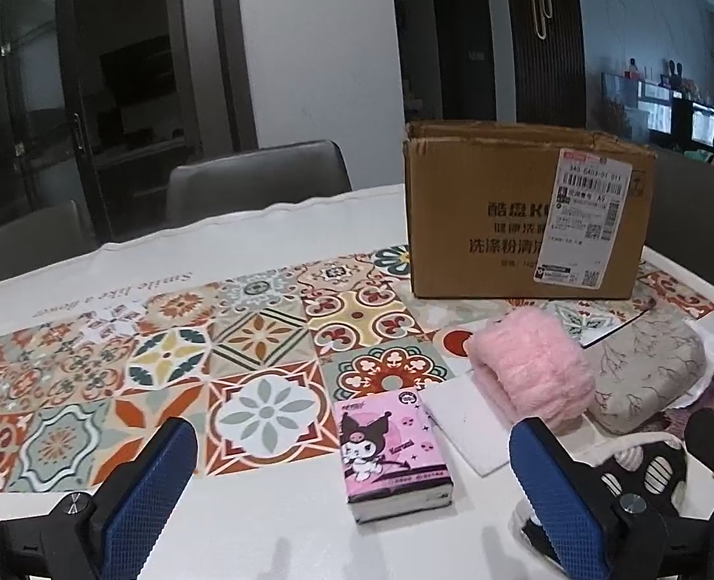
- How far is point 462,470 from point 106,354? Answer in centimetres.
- 33.7 centimeters.
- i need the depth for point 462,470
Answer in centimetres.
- 20.0 centimeters.
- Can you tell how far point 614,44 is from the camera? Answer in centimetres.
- 215.9 centimeters.
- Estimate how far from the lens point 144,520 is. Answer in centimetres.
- 7.1 centimeters.
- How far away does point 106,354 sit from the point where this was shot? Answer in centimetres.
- 33.4 centimeters.
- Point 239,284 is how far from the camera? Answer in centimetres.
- 43.6 centimeters.
